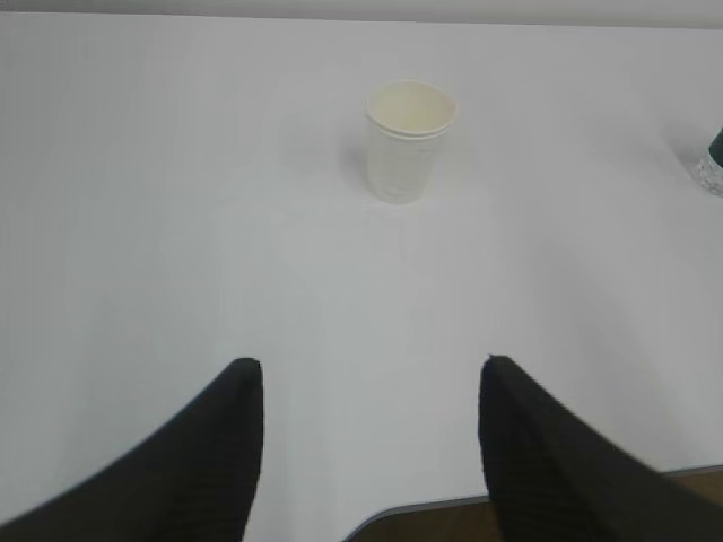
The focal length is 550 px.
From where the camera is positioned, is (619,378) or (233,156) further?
(233,156)

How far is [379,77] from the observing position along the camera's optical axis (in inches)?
24.39

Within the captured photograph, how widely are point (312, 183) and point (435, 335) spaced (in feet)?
0.604

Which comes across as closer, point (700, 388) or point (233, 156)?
point (700, 388)

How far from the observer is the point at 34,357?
37.1 centimetres

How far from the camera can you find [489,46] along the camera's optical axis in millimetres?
681

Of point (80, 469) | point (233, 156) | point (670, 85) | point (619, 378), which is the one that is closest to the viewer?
point (80, 469)

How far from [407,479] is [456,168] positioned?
0.299 meters

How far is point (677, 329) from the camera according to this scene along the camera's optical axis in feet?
1.442

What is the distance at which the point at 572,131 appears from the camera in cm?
59.0

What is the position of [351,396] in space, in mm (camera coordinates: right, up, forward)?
(-7, -98, 376)

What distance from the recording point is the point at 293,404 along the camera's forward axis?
0.368 metres

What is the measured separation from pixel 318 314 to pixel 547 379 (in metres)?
0.172

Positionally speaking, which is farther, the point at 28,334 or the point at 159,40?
the point at 159,40

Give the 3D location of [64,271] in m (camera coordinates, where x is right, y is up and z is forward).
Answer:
(-0.221, -0.014, 0.417)

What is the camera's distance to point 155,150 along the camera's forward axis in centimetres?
50.9

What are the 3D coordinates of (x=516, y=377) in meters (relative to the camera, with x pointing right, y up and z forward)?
(0.029, -0.023, 0.104)

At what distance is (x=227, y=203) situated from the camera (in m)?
0.477

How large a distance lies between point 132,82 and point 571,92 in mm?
474

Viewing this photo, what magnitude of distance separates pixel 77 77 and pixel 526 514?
0.611 m

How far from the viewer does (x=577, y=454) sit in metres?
0.080

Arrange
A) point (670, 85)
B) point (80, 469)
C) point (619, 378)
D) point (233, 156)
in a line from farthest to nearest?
1. point (670, 85)
2. point (233, 156)
3. point (619, 378)
4. point (80, 469)

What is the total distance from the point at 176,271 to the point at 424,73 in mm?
366
